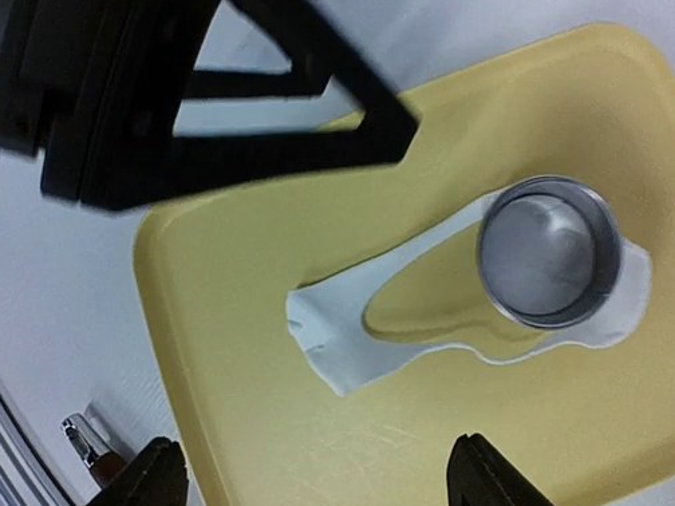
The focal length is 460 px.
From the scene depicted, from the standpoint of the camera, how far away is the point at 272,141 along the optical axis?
0.341 feet

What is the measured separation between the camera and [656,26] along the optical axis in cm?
18.5

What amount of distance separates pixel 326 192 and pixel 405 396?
108 mm

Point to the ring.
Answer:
(551, 250)

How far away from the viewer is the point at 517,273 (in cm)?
19.9

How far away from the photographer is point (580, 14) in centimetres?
19.8

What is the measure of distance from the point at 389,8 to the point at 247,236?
5.78 inches

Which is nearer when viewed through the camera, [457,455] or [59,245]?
[457,455]

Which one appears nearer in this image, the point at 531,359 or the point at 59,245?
the point at 531,359

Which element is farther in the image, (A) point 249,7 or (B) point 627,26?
(B) point 627,26

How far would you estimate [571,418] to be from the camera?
0.624 feet

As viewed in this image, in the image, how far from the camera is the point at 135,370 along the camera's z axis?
25.9cm

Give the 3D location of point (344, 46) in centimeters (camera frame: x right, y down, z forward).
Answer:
(0.2, -4.6, 9.5)

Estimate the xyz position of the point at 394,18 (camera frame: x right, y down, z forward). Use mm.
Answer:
(32, -126, 226)

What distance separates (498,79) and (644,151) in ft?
0.27

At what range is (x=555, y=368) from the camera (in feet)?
0.64

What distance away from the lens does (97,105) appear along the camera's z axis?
77 mm

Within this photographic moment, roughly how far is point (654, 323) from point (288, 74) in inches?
7.91
